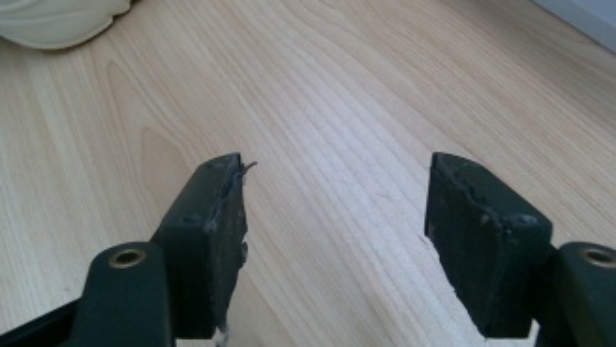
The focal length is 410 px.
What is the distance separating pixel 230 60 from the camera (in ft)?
0.76

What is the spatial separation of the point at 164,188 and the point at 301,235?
0.07 m

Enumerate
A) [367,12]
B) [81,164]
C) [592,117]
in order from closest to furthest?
1. [592,117]
2. [81,164]
3. [367,12]

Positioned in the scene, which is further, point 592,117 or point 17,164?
point 17,164

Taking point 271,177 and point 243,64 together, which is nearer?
point 271,177

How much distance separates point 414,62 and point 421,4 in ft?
0.14

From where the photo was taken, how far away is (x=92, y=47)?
24.9 cm

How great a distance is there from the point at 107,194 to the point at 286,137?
94 mm

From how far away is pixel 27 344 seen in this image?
6.2 cm

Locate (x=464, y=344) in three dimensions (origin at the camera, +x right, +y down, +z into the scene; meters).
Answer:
(0.060, 0.065, 0.157)

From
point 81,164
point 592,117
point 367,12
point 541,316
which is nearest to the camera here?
point 541,316

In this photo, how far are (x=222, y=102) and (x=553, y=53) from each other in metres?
0.17

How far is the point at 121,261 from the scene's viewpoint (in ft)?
0.23

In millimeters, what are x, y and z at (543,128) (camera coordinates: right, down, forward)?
(111, -21, 192)

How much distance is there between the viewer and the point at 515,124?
19.4 centimetres

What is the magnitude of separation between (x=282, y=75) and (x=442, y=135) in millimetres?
90

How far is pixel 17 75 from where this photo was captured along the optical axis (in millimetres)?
247

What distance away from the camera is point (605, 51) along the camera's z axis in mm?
206

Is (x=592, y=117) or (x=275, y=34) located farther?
(x=275, y=34)

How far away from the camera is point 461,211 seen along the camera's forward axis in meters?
0.09

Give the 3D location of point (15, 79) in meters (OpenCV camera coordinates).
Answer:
(-0.179, -0.058, 0.245)

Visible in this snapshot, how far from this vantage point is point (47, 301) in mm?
183

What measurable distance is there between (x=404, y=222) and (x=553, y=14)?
147 millimetres
